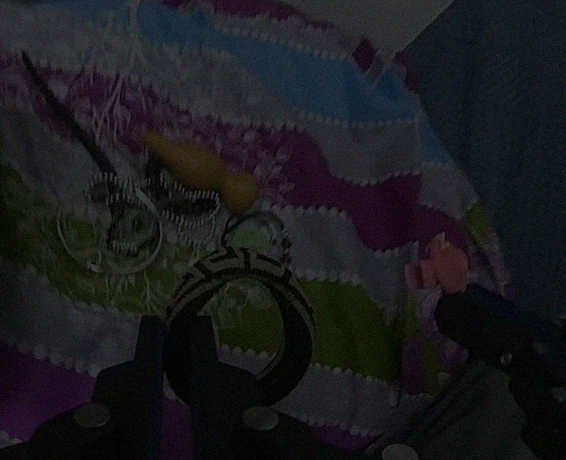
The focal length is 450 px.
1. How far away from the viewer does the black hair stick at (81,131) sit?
I'd say 10.5 inches.
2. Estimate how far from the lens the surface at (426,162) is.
Maybe 17.8 inches.
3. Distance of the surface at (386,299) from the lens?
13.5 inches.
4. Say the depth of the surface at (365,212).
I'd say 15.1 inches.
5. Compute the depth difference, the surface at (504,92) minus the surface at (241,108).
2.9 inches behind.
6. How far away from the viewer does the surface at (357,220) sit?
I'd estimate 14.7 inches.
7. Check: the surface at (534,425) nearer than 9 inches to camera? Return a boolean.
true
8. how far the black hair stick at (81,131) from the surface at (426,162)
Straight line: 13.3 inches.
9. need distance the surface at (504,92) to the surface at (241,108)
Roughly 11.1 inches in a straight line.
